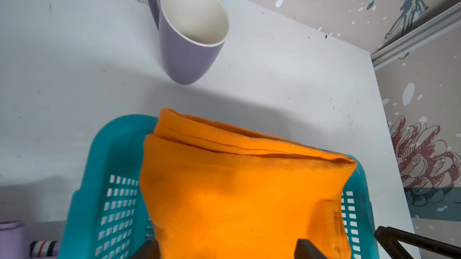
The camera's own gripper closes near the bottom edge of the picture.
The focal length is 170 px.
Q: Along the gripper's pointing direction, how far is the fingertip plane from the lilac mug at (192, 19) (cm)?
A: 23.2 cm.
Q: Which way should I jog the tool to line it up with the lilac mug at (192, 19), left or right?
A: Going by the photo, left.
